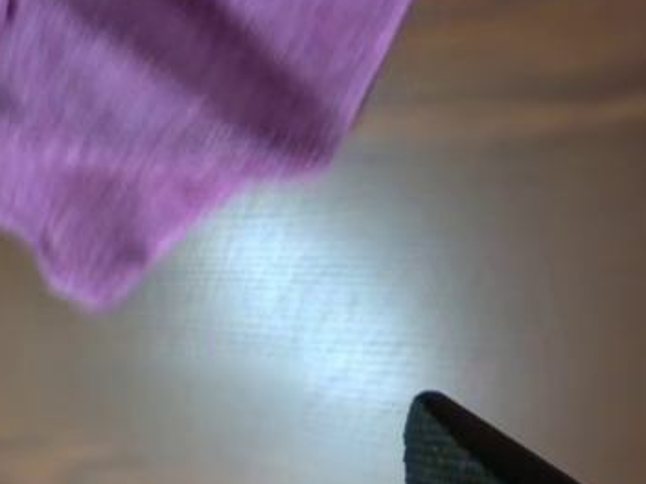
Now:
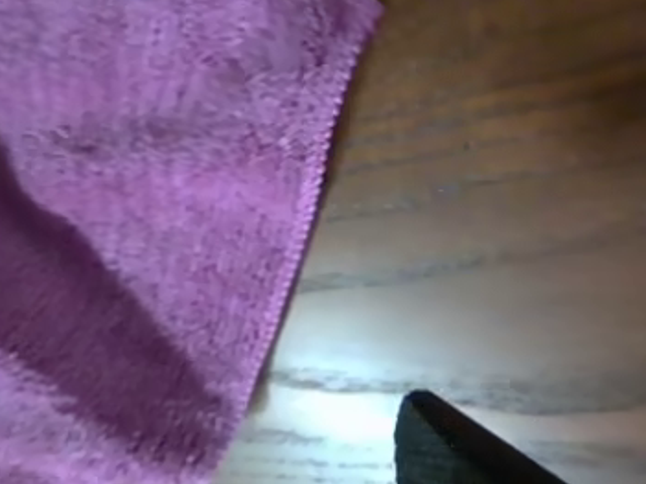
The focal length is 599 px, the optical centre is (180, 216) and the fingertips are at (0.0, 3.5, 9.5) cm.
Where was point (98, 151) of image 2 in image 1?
out of view
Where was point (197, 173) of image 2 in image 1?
out of view
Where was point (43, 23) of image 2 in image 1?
out of view
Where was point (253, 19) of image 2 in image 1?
out of view
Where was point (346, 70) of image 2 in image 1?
out of view
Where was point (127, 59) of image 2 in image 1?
out of view
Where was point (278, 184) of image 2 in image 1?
out of view
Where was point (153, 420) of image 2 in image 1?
[282, 126]
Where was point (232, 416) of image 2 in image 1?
[342, 126]
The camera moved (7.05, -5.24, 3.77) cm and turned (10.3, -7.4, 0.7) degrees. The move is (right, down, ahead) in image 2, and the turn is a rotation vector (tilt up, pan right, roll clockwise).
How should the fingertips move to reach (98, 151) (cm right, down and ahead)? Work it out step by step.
In image 1: out of view, so can't triangulate
Depth by eye ≈ 17.3 cm
Right of the camera = (x − centre x) × depth ÷ focal length = (98 − 180) × 17.3 ÷ 599 = -2.4 cm
Down from the camera = (y − centre y) × depth ÷ focal length = (151 − 216) × 17.3 ÷ 599 = -1.9 cm
From the fingertips = (right, down, depth) − fingertips = (-2.4, -1.9, 17.3) − (0.0, 3.5, 9.5) = (-2.4, -5.4, 7.8) cm
Between the fingers? no
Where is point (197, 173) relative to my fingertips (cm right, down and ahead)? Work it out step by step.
In image 1: out of view, so can't triangulate
Depth by eye ≈ 15.5 cm
Right of the camera = (x − centre x) × depth ÷ focal length = (197 − 180) × 15.5 ÷ 599 = 0.4 cm
Down from the camera = (y − centre y) × depth ÷ focal length = (173 − 216) × 15.5 ÷ 599 = -1.1 cm
From the fingertips = (right, down, depth) − fingertips = (0.4, -1.1, 15.5) − (0.0, 3.5, 9.5) = (0.4, -4.6, 6.0) cm
Between the fingers? no
